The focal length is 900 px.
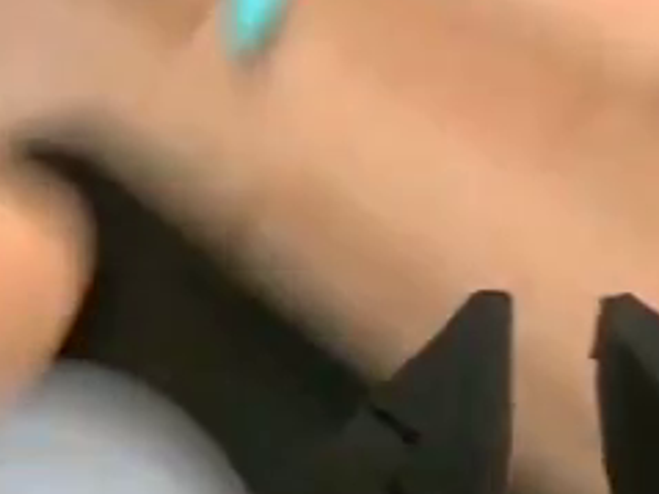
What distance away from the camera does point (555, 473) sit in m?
0.261

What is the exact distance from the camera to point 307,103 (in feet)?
1.173

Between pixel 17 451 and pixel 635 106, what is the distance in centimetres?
24.9

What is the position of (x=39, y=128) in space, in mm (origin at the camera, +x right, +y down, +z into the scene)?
(-129, -55, 435)

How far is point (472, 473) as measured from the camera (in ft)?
0.219

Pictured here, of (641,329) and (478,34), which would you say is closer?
(641,329)

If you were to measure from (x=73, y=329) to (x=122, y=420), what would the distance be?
0.053 metres

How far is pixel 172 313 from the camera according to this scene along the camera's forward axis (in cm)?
35.2

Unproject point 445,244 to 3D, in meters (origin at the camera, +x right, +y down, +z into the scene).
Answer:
(0.040, -0.001, 0.306)

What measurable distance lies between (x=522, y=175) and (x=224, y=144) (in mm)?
130

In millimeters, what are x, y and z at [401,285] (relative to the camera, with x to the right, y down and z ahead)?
(25, 13, 309)

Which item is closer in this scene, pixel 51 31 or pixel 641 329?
pixel 641 329

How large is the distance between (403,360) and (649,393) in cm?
22.3

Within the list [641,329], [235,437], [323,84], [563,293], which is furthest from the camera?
[323,84]

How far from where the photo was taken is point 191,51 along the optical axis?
402 millimetres

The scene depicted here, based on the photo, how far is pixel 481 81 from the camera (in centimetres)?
32.0

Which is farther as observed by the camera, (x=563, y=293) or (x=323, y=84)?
(x=323, y=84)

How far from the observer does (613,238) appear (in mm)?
275

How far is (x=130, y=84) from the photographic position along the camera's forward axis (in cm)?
41.4

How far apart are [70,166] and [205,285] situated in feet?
0.307

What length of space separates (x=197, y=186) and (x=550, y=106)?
0.147 metres

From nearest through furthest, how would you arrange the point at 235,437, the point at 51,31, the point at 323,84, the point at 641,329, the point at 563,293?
the point at 641,329 → the point at 563,293 → the point at 235,437 → the point at 323,84 → the point at 51,31

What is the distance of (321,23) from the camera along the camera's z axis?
36.9cm
